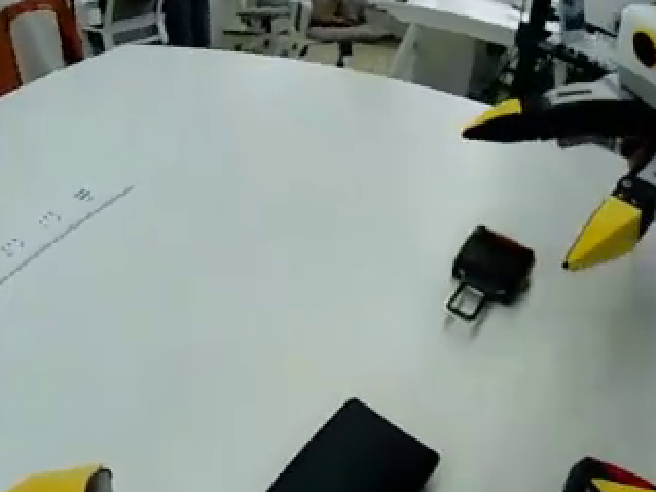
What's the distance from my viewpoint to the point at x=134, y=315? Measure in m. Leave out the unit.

0.251

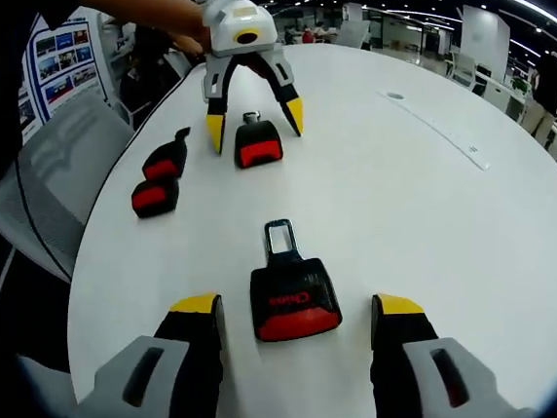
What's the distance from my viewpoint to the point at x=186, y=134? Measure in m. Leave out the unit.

0.322

